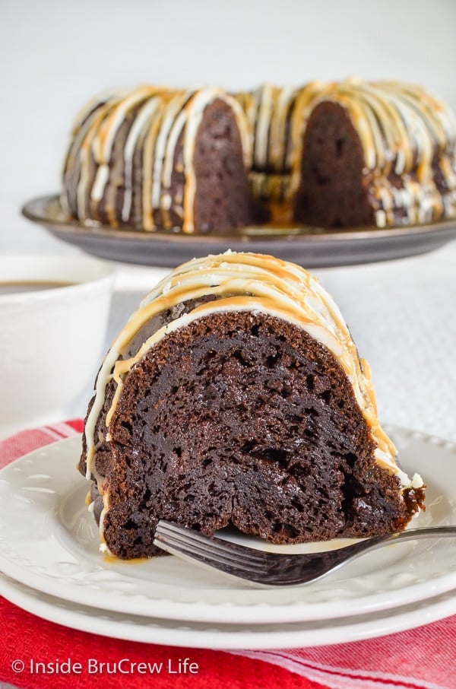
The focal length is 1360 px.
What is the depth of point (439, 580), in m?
0.328
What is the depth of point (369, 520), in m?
0.390
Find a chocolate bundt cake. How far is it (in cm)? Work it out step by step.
Position in the image: (240, 416)
Opposite edges: (97, 376), (419, 477)
Apparent span = sqrt((419 - 97)^2 + (477 - 376)^2) = 337 px
Real span ≈ 9.6 cm
Distance from the camera = focal length * real span / apparent span = 1360 * 9.6 / 337 = 38.7 cm
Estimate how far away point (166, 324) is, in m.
0.378
